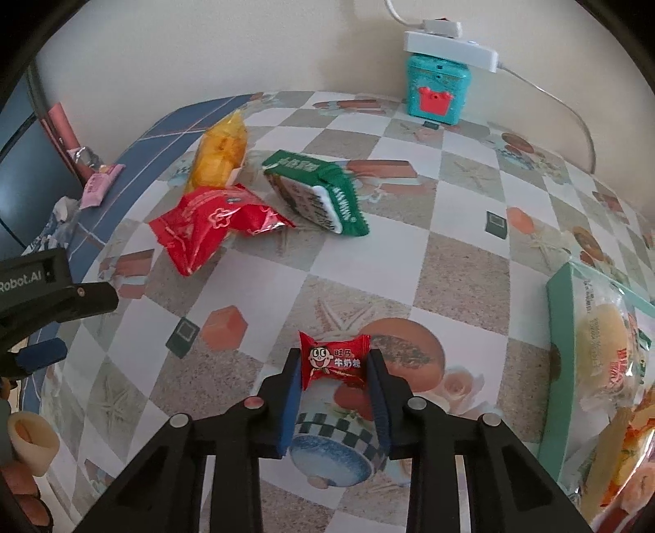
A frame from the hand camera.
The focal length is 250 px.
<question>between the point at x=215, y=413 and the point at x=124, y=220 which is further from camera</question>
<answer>The point at x=124, y=220.</answer>
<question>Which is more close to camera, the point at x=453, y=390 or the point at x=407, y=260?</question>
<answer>The point at x=453, y=390.</answer>
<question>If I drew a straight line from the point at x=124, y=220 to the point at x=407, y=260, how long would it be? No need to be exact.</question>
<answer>0.30 metres.</answer>
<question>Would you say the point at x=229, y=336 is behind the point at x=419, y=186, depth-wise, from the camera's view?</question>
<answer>No.</answer>
